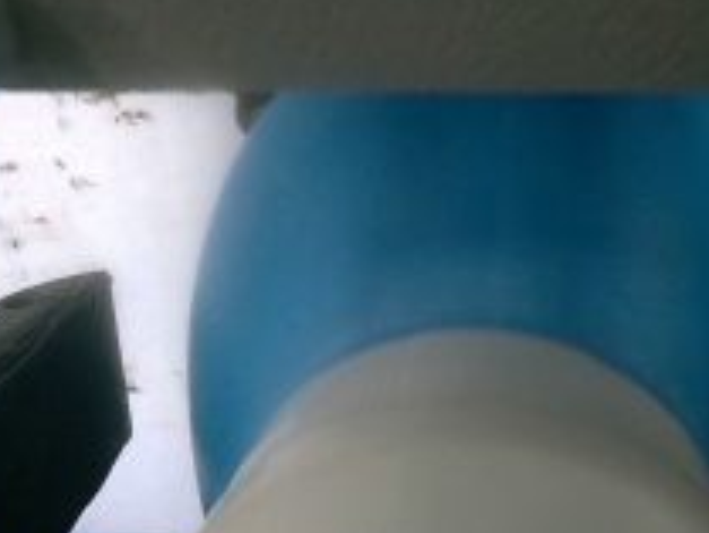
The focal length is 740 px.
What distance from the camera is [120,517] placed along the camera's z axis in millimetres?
350

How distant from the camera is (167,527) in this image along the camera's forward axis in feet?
1.139

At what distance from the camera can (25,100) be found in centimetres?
29.4

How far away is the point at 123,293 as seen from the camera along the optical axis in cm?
31.2

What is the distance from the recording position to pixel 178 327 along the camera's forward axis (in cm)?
31.2

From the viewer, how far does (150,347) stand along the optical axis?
12.51 inches

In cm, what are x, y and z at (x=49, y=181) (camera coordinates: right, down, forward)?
(-12.1, -3.4, 30.2)

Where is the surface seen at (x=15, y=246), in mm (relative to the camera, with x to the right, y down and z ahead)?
(-140, -8, 315)

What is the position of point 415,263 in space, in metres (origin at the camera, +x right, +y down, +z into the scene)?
(0.008, 0.000, 0.092)

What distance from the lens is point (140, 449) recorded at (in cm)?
33.6

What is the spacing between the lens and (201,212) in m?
0.296

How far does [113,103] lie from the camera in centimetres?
28.7
